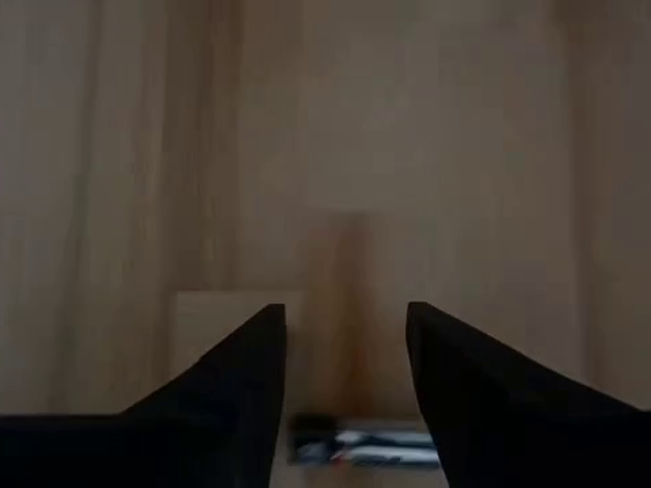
Q1. Which object, the silvery battery at column 365, row 448 or the surface at column 564, row 159, has more distance to the camera?
(A) the silvery battery at column 365, row 448 (B) the surface at column 564, row 159
A1. B

Q2. What's the distance to the surface at column 579, row 144 from the camera position?
(A) 23 cm (B) 15 cm
A2. B

Q3. Judging from the image, how far is the surface at column 288, row 103 from the silvery battery at column 365, row 448?
(A) 7 cm (B) 11 cm
A3. B

Q4. Under 9.1 cm from the camera, the surface at column 539, row 254?
(A) Yes (B) No
A4. B

Q5. What's the range from the camera to the surface at column 190, row 202?
(A) 26 cm (B) 14 cm (C) 4 cm (D) 8 cm
A5. B

